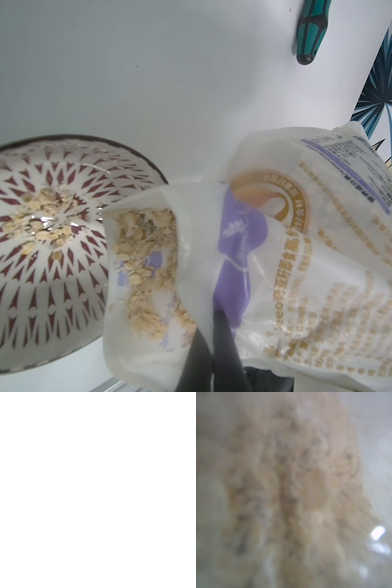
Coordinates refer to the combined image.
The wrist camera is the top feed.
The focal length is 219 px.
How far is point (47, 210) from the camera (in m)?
0.130
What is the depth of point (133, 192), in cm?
14.6
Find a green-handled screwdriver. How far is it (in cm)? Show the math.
Location: (309, 30)
Edges: (296, 29), (325, 33)
Size in pixels = sqrt((325 - 296)^2 + (33 - 29)^2) = 29 px
True size ≈ 3.2 cm
Depth = focal length * true size / size in pixels = 219 * 3.2 / 29 = 24.2 cm
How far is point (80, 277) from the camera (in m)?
0.148
